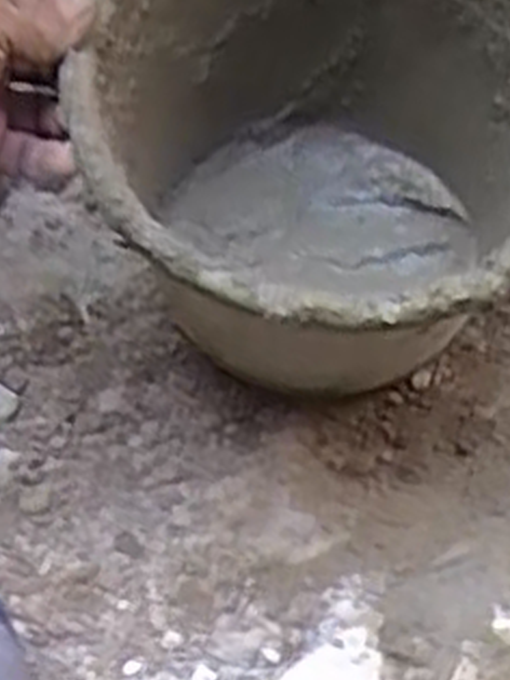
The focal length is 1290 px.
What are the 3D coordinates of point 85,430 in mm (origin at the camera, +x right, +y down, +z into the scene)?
(-103, 56, 794)

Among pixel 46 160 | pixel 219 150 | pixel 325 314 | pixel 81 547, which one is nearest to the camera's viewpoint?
pixel 325 314

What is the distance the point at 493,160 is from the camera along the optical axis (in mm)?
798

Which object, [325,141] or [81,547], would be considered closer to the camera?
[81,547]

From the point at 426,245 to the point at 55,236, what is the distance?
0.799 ft

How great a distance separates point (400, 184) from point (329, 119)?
62mm

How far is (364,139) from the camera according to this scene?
859 millimetres

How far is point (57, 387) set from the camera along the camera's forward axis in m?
0.810

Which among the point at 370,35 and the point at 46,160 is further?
the point at 370,35

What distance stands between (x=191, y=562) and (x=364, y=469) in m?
0.116

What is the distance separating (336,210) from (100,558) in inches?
10.76

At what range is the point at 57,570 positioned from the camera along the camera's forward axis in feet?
2.437

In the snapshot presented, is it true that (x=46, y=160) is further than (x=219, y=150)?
No

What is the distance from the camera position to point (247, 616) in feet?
2.343

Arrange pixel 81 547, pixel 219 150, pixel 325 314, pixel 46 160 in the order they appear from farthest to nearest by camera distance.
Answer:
pixel 219 150 → pixel 81 547 → pixel 46 160 → pixel 325 314

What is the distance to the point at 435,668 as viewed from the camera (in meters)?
0.678

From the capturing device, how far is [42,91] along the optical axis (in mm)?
670

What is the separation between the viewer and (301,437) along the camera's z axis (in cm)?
77.1

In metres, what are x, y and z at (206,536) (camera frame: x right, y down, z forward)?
(-0.029, 0.115, 0.748)

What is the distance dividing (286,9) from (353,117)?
9.2 centimetres

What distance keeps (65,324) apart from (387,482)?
229 mm

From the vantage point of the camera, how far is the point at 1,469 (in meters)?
0.783

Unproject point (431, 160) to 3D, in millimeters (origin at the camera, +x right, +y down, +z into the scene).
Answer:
(114, -114, 844)
